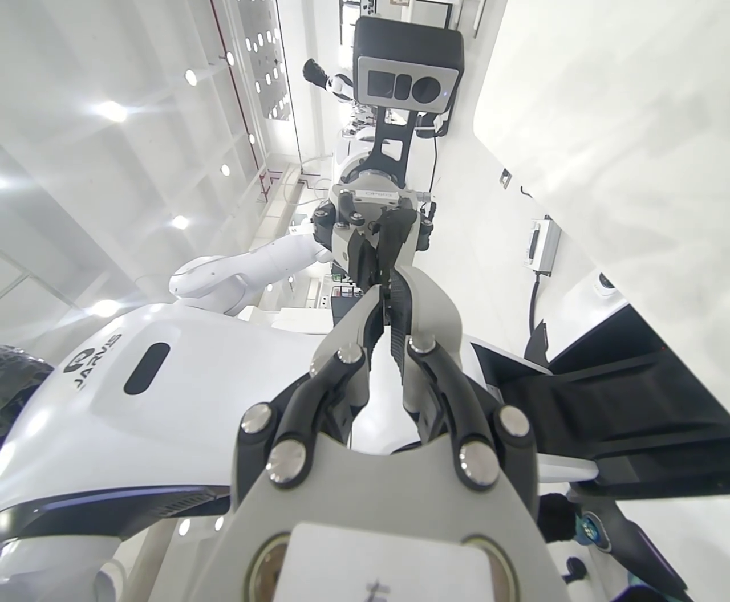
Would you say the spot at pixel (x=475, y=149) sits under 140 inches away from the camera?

yes

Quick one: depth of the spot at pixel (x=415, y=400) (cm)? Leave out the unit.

8.7

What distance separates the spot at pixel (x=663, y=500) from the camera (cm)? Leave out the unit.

44.3

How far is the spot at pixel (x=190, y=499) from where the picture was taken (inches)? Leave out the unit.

12.6

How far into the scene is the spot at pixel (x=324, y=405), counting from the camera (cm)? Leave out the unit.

7.4

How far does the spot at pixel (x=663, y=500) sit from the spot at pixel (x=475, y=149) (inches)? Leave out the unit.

86.2

